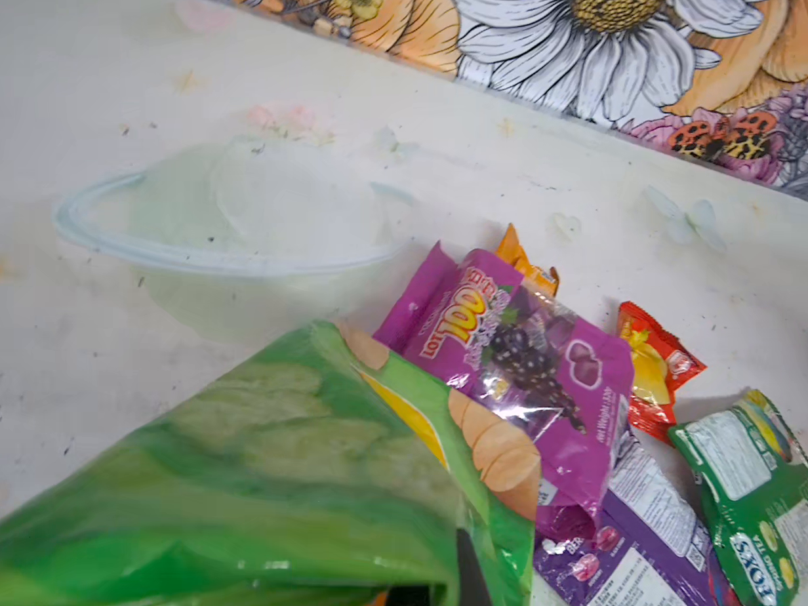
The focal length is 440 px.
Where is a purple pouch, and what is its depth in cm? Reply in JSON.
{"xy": [640, 580], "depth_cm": 27.9}
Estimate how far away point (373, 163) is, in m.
0.42
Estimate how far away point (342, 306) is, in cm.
33.7
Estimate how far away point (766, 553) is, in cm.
31.2
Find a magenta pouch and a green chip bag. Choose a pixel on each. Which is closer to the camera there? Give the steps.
Magenta pouch: pixel (483, 332), depth ≈ 28.3 cm
Green chip bag: pixel (780, 528), depth ≈ 32.6 cm
Comparison: 28.3 < 32.6
Answer: magenta pouch
